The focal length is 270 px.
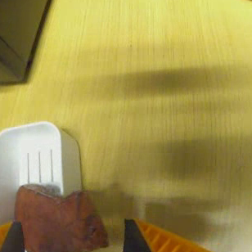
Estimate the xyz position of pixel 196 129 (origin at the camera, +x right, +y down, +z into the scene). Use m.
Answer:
(0.067, 0.004, 0.246)

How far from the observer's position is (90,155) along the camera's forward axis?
255mm

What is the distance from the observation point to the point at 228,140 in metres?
0.24

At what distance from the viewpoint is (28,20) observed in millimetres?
277

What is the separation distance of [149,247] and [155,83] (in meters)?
0.19

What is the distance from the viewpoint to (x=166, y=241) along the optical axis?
0.12 metres

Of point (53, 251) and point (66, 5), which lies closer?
point (53, 251)

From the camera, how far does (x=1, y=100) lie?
0.30 meters

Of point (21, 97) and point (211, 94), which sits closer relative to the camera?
point (211, 94)

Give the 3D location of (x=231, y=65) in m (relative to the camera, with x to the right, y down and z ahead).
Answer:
(0.113, -0.069, 0.259)

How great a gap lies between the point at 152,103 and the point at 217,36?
118 millimetres

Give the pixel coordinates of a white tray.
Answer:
[36,160]

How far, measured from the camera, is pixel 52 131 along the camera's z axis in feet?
0.78

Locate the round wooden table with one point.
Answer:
[232,140]

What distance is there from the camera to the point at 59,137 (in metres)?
0.22

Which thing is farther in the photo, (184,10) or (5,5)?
(184,10)

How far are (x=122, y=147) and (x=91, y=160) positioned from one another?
0.03m

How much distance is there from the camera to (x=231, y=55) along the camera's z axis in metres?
0.26

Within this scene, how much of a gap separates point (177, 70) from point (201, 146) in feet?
0.30
